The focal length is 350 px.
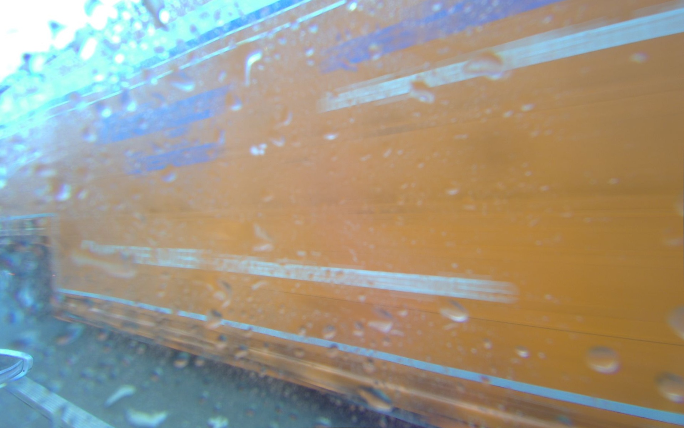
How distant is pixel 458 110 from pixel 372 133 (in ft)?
2.02

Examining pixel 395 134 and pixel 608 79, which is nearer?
pixel 608 79

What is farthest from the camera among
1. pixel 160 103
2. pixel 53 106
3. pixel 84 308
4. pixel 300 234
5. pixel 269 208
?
pixel 53 106

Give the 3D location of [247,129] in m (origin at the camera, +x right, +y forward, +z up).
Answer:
(-0.87, 3.21, 0.80)

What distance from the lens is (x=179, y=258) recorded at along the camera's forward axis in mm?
3678

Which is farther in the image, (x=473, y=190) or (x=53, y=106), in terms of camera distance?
(x=53, y=106)

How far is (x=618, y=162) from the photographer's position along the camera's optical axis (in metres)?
1.71

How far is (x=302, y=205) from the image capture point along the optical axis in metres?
2.83

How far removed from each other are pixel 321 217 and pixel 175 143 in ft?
6.67

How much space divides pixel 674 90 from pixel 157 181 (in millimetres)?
4249

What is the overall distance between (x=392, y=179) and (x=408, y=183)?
0.12 meters

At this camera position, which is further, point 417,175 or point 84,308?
point 84,308

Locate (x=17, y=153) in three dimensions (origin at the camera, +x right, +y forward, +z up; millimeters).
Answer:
(-5544, 5961, 1104)

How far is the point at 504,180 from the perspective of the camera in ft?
6.63

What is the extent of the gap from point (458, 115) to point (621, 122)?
0.80 meters

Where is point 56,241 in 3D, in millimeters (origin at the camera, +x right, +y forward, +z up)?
(-4386, 5370, -311)

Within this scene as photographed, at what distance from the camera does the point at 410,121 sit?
2.33 metres

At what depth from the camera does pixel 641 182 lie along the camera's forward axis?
1.66 metres

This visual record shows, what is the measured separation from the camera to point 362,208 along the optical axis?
2520 mm

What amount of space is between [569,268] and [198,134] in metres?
3.34

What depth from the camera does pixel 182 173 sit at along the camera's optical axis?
3.69 meters

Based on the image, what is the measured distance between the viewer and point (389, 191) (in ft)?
7.91

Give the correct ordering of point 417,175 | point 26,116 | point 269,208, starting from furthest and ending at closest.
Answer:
point 26,116, point 269,208, point 417,175
